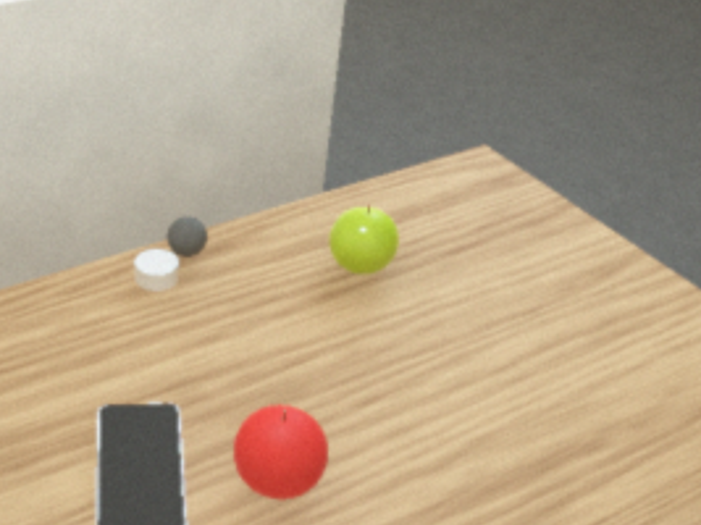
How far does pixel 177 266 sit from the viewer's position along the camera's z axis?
1.099m

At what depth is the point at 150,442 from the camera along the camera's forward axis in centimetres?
91.1

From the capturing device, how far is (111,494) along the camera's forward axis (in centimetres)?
85.8

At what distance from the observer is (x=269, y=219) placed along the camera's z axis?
1.222m

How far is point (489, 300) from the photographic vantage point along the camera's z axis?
3.754ft

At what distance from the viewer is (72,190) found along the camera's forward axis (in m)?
1.463

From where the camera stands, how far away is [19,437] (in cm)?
90.7

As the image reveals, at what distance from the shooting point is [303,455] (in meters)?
0.852
